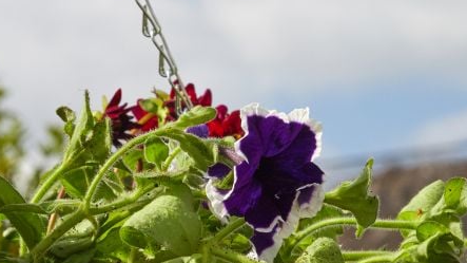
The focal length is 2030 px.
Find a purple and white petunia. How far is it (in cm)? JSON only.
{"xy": [272, 176], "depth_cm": 94.0}
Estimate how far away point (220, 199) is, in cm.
93.4
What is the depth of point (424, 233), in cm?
93.4
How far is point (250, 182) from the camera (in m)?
0.932
